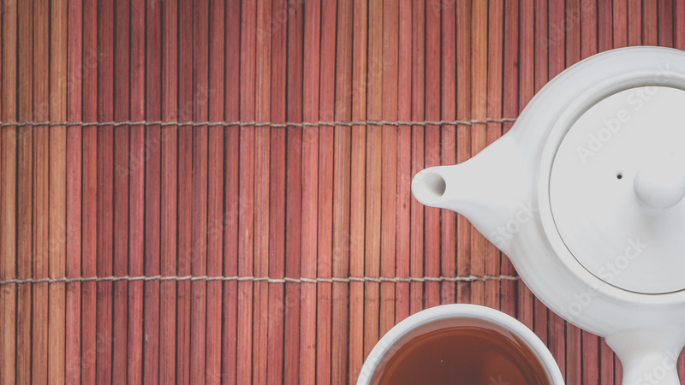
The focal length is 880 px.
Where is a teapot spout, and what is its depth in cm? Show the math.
Location: (484, 191)
Edge pixels: (412, 180), (533, 198)
Apparent span = sqrt((533 - 412)^2 + (198 - 180)^2) = 122 px
Physical span: about 4.8 cm
Distance = focal length * physical span / apparent span = 880 * 4.8 / 122 = 34.6 cm
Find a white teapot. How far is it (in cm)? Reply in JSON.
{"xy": [634, 225], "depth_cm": 32.7}
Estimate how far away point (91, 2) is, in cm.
43.3
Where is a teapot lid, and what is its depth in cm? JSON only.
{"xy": [653, 189], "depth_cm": 30.9}
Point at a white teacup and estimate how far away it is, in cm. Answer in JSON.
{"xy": [404, 337], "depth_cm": 38.9}
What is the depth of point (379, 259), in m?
0.42
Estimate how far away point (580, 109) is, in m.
0.33
